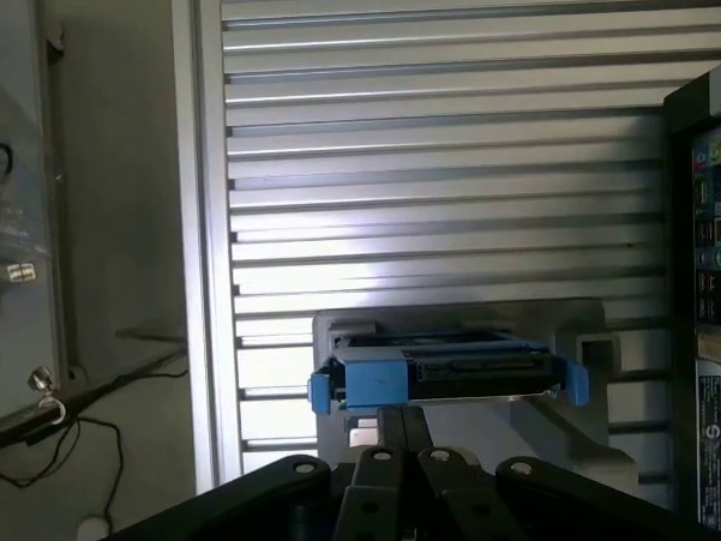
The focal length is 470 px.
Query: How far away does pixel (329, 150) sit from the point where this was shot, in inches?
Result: I'd say 14.1 inches.
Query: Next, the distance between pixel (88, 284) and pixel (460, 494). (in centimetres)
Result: That's roughly 132.9 centimetres.
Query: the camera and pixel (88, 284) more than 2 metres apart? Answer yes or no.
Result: No
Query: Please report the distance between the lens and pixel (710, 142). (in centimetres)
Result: Estimated at 31.0 centimetres.
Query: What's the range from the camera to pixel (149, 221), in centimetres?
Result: About 120.0 centimetres from the camera.
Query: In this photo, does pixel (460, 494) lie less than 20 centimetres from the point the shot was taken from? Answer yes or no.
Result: Yes
